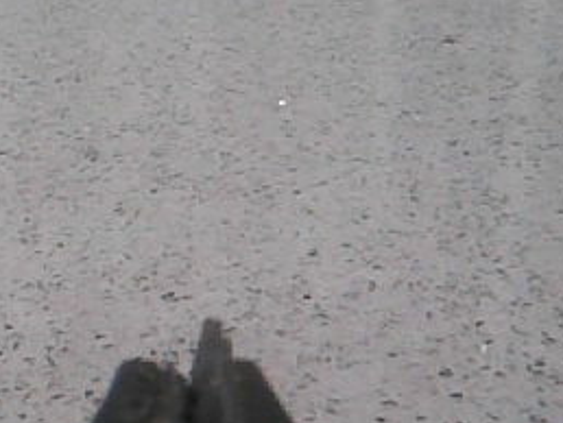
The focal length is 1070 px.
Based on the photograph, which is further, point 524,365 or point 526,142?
point 526,142

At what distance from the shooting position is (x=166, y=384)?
0.109 metres

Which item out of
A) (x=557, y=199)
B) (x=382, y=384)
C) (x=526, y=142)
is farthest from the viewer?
(x=526, y=142)

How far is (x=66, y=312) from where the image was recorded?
0.816 ft

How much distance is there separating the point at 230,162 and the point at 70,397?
0.114 m

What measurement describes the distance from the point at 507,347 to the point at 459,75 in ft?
0.522

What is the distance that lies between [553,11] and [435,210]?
179mm

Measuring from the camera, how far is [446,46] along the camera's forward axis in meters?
0.406

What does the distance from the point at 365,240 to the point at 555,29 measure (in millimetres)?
183

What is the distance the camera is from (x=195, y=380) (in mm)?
122

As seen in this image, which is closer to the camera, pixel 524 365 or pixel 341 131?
pixel 524 365

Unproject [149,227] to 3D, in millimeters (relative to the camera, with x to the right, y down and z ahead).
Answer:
(-35, 4, 285)

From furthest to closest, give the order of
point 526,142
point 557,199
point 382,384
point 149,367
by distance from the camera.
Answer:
1. point 526,142
2. point 557,199
3. point 382,384
4. point 149,367

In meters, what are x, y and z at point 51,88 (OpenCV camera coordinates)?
(-0.080, -0.043, 0.367)

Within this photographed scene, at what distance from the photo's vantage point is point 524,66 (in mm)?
388

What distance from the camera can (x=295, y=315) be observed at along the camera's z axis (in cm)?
25.0

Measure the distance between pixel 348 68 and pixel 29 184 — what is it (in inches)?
5.25

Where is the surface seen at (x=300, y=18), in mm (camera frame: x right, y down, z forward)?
(7, -78, 432)

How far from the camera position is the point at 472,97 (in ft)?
1.196

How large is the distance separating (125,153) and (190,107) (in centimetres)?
3.9

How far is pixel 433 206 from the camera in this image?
0.978 ft

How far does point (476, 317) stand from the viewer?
252mm
